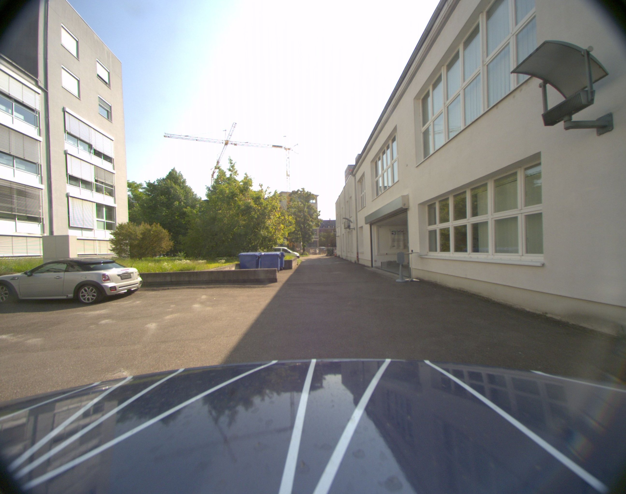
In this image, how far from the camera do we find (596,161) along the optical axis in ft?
10.8

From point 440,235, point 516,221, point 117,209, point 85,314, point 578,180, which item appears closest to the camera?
point 578,180

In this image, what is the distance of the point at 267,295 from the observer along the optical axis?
25.6 feet

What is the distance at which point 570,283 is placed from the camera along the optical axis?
367 cm

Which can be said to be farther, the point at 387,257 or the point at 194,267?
the point at 387,257

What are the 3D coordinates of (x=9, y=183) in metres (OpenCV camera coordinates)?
(-17.30, -3.74, 12.45)

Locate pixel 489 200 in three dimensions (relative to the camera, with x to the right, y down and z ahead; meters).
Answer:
(4.53, -1.25, 5.67)

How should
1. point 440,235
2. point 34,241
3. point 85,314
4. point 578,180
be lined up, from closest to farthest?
point 578,180 < point 85,314 < point 440,235 < point 34,241

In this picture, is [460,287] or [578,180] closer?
[578,180]

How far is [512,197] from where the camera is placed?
5.40 m

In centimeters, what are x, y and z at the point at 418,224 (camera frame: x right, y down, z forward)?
(420, -101, 881)

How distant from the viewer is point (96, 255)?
59.2 ft

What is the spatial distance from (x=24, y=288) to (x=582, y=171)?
43.9ft

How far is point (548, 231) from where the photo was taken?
3.98 m

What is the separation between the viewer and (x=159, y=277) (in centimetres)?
907

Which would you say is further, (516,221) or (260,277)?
(260,277)

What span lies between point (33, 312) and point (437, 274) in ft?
40.8

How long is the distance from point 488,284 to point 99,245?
25565 mm

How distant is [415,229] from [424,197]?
1.38 m

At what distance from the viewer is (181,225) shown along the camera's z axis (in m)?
30.3

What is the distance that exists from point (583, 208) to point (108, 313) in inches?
417

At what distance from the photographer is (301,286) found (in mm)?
9076

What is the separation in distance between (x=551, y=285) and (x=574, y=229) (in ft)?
3.41
